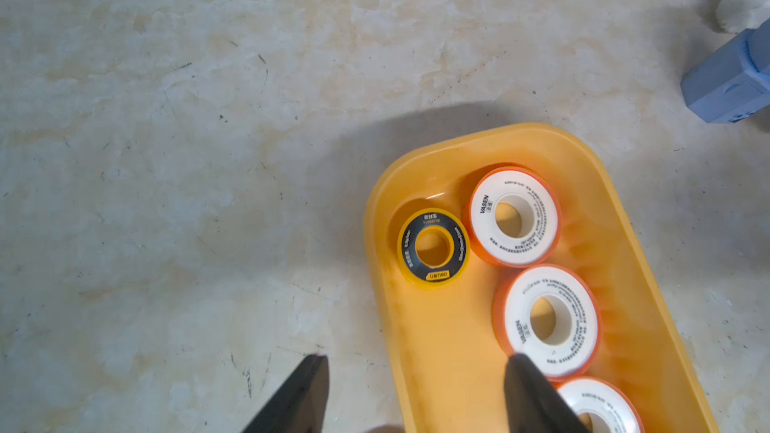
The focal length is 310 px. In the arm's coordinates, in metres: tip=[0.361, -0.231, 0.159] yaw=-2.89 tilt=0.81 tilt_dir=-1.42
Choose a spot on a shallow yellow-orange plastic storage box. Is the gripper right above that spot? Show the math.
Shallow yellow-orange plastic storage box: at (447, 356)
Spot straight below the gripper: (404, 333)
Error right in the image ≈ 0.030 m
Error up in the image ≈ -0.015 m
Image right, in the arm's axes = (cos(yaw), sin(yaw)) = (cos(-2.89), sin(-2.89)) = (-0.969, -0.249)
Image up, in the arm's axes = (-sin(yaw), cos(yaw)) = (0.249, -0.969)
Move = error right × image right + error up × image up = 0.030 × (-0.969, -0.249) + (-0.015) × (0.249, -0.969) = (-0.033, 0.007) m
Target = tip + move = (0.361, -0.231) + (-0.033, 0.007) = (0.328, -0.224) m
Length of the move = √((-0.033)² + 0.007²) = 0.034 m
Lined up (within 0.02 m)? 0.034 ≥ 0.02, so no
